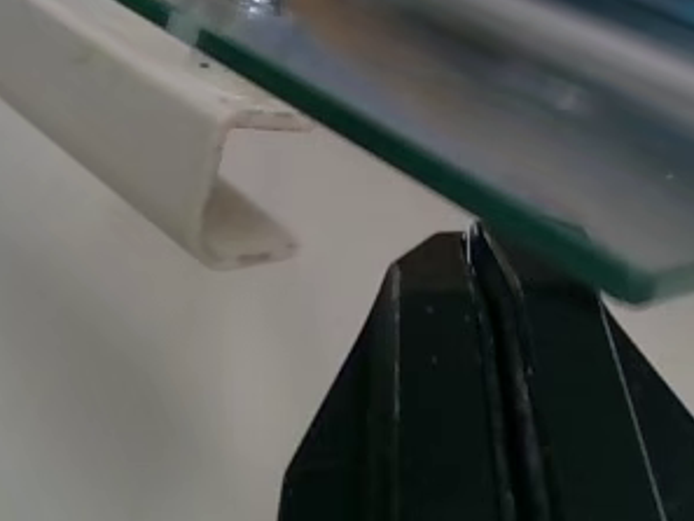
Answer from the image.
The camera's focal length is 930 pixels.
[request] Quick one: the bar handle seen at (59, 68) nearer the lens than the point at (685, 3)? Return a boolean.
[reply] True
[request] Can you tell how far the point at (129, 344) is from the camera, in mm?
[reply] Approximately 192 mm.
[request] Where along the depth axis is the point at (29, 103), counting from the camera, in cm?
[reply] Approximately 12.2 cm.
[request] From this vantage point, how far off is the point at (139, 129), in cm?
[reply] Approximately 10.5 cm.
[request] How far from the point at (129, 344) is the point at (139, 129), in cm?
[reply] Approximately 9.5 cm.
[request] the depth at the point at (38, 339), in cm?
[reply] Approximately 19.7 cm.
